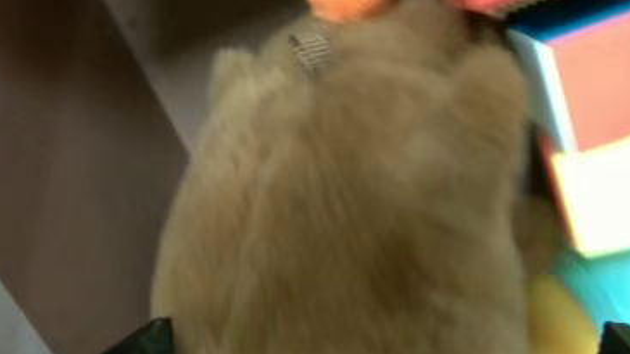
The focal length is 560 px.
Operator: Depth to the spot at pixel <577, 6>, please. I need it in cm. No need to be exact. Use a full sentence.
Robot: The camera sees the spot at pixel <577, 6> at a depth of 10 cm.
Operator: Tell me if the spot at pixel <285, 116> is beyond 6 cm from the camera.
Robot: Yep
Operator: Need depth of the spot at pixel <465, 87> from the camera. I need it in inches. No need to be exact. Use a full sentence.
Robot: Along the camera's viewing axis, the spot at pixel <465, 87> is 4 in out.
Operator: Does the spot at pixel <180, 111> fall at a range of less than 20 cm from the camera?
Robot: Yep
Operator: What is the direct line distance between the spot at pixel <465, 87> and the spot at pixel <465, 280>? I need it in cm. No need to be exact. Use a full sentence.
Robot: Measured point to point, the spot at pixel <465, 87> and the spot at pixel <465, 280> are 3 cm apart.
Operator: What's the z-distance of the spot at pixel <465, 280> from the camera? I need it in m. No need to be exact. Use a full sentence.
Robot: The distance from the camera to the spot at pixel <465, 280> is 0.09 m.
